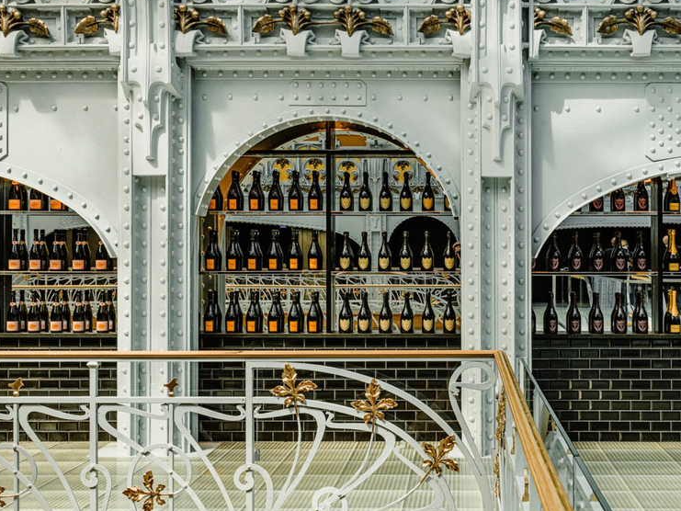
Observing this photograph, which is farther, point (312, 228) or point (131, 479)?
point (312, 228)

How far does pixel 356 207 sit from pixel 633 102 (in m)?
2.28

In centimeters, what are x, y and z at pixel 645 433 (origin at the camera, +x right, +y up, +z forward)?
(227, -133, 561)

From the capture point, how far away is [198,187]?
557 cm

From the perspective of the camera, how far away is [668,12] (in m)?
5.08

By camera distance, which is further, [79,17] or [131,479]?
[79,17]

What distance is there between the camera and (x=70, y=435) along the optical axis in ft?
19.9

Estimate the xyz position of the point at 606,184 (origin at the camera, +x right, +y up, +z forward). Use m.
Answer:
(1.86, 0.50, 5.26)

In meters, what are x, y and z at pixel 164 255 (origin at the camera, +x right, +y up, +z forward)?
(-1.21, 0.01, 5.48)

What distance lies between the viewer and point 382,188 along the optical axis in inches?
246

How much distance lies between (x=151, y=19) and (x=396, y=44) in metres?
1.65

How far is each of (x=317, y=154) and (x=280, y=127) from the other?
53 cm

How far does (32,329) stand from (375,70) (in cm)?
324

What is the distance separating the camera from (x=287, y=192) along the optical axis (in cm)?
627

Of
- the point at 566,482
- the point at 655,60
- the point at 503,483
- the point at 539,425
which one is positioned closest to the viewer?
the point at 566,482

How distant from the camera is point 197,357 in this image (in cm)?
344

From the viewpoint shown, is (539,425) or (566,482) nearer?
(566,482)

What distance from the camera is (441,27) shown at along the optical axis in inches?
205

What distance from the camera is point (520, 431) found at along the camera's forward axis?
7.05 feet

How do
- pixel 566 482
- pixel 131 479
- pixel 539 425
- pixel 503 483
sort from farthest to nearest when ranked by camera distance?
pixel 131 479
pixel 503 483
pixel 539 425
pixel 566 482

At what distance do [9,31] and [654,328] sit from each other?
5.04m

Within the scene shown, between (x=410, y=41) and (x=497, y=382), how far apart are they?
2.82 meters

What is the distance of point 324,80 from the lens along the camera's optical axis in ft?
17.7
